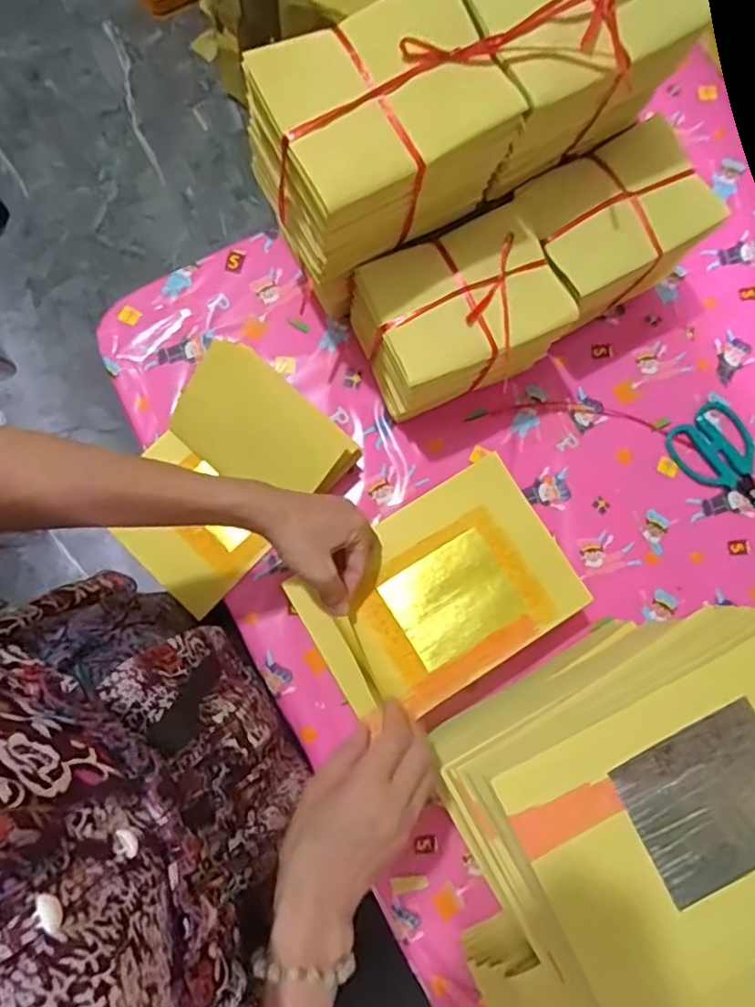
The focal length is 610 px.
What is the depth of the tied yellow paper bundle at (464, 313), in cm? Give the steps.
Opposite edges: (363, 353), (553, 271)
True size: about 20.0 cm
Size in pixels = sqrt((553 - 363)^2 + (353 - 271)^2) = 207 px
Distance = focal length * true size / size in pixels = 610 * 20.0 / 207 = 58.9 cm
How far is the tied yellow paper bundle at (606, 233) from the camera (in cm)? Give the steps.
Opposite edges: (549, 266), (704, 180)
True size: about 17.8 cm
Size in pixels = sqrt((704 - 549)^2 + (266 - 180)^2) = 177 px
Distance = focal length * true size / size in pixels = 610 * 17.8 / 177 = 61.3 cm
